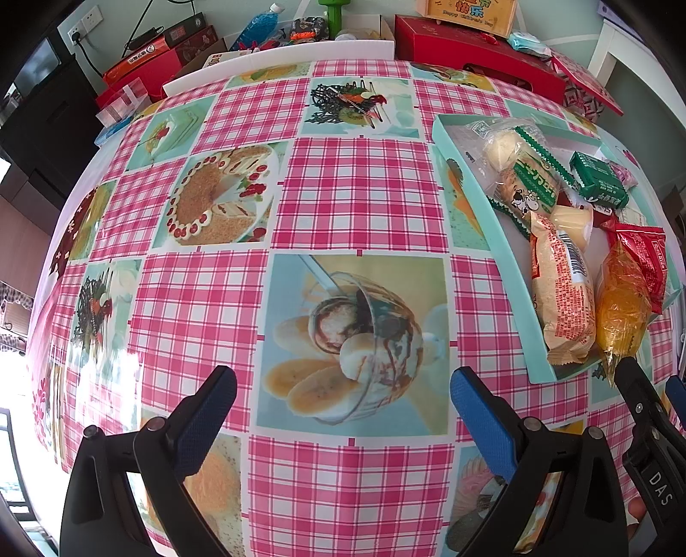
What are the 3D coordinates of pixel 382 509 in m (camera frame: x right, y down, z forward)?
(0.025, 0.132, 0.121)

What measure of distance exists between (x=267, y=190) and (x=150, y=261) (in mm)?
122

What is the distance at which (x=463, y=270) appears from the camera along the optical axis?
168 mm

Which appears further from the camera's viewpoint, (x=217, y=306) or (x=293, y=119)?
(x=293, y=119)

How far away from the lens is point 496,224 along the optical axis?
0.483ft

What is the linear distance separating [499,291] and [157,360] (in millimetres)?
255

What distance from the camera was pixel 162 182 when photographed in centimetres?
21.7

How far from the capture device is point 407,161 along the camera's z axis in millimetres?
204

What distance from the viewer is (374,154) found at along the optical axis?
0.684 ft

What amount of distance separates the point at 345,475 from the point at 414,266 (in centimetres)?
14.1

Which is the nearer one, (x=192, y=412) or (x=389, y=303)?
(x=192, y=412)

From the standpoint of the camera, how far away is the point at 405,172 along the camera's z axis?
0.199 m

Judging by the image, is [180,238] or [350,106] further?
[350,106]

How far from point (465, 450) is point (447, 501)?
3.8 cm

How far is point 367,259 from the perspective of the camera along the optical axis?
0.174 m

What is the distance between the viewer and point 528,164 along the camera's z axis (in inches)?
5.65

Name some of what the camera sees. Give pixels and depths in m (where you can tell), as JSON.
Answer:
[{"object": "orange-printed biscuit pack", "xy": [562, 291], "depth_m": 0.121}, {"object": "blue bottle", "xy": [257, 28]}]

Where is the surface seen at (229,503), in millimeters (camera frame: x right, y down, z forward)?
(-76, 140, 123)
